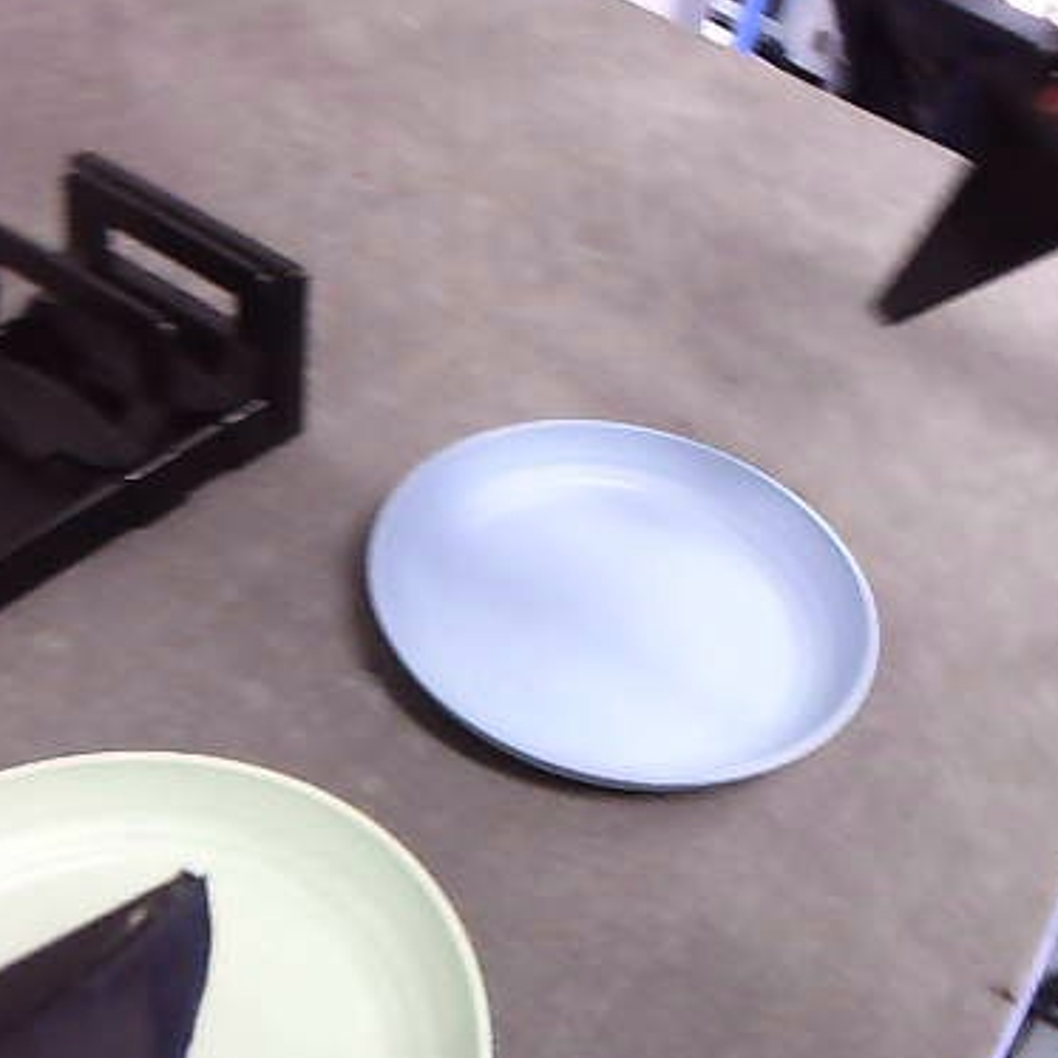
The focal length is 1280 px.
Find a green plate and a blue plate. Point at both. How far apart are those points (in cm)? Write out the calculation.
Green plate: at (313, 1031), depth ~ 37.0 cm
Blue plate: at (625, 599), depth ~ 52.3 cm
Difference across the image ~ 15.6 cm
Depth difference = 52.3 - 37.0 = 15.3 cm
Distance = sqrt(difference across the image**2 + depth difference**2) = sqrt(15.6**2 + 15.3**2) = 21.9 cm
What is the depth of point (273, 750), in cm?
43.9
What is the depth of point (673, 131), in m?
0.838
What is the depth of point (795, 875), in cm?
44.7
